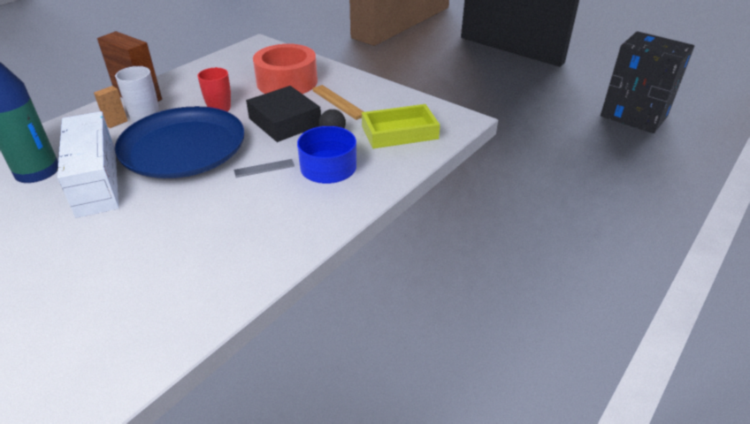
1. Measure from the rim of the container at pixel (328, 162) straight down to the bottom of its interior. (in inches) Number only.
1.5
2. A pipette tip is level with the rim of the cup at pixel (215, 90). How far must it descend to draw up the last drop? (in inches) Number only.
2.1
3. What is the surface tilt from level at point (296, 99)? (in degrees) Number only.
0
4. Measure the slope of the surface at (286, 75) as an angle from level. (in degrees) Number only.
90
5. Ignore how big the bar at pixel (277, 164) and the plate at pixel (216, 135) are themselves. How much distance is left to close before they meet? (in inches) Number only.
0.6
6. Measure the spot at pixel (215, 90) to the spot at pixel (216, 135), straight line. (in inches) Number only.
3.1
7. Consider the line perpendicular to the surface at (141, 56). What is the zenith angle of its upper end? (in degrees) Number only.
90
